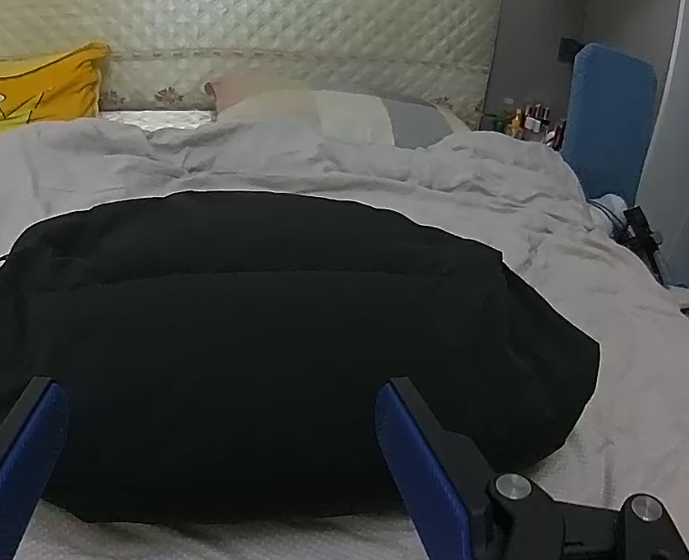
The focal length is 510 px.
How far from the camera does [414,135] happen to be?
3.689ft

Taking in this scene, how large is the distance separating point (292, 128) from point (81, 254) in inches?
25.11

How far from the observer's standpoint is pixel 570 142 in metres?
1.177

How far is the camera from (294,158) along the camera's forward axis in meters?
0.904

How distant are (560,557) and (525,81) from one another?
1.710 meters

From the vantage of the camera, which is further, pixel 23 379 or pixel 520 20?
pixel 520 20

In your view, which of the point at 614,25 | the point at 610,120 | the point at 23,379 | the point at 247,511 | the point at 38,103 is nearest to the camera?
the point at 23,379

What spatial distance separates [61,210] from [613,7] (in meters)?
1.676

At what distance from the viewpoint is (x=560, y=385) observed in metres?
0.415

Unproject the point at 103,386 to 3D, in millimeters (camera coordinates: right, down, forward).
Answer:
(-152, 71, 294)

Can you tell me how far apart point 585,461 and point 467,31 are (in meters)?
1.273

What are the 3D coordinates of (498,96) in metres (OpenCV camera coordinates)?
(0.528, -0.575, 1.523)

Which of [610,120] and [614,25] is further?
[614,25]

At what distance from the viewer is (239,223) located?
45.0cm

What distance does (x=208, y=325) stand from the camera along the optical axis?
337 millimetres

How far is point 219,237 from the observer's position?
0.425 metres

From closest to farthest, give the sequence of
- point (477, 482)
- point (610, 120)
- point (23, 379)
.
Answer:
point (477, 482)
point (23, 379)
point (610, 120)

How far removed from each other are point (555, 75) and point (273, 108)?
1.070 meters

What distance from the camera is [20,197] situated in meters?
0.656

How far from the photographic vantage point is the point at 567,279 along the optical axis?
78.3 cm

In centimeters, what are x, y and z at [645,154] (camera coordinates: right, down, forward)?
(90.9, -33.4, 126.6)

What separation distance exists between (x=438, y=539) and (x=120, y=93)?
4.503 ft

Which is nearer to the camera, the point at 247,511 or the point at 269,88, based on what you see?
the point at 247,511
